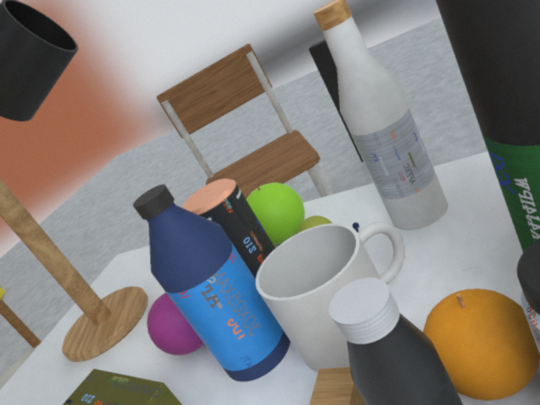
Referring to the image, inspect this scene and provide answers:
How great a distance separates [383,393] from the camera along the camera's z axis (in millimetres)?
227

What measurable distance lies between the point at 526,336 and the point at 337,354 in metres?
0.139

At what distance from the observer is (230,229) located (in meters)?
0.495

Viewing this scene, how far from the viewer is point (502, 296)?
0.300 metres

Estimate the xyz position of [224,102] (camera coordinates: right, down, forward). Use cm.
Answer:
(-18.3, -39.8, 194.8)

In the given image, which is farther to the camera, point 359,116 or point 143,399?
point 359,116

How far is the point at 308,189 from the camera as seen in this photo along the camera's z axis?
2.618m

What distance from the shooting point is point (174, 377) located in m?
0.486

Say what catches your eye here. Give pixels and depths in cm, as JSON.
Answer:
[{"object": "bottle", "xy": [388, 349], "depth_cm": 22.3}, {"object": "mug", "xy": [312, 270], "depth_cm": 44.3}]

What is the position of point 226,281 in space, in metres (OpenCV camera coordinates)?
(-0.035, 0.063, 0.393)

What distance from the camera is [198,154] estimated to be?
1998 mm

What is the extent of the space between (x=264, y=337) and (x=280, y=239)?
179mm

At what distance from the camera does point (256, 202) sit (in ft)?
1.887

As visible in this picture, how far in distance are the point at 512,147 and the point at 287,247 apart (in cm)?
22.4

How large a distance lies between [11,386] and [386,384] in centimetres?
59.2

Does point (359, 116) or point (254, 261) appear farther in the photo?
point (254, 261)

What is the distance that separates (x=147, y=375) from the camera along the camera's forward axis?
0.512 metres

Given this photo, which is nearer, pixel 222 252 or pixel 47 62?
pixel 222 252
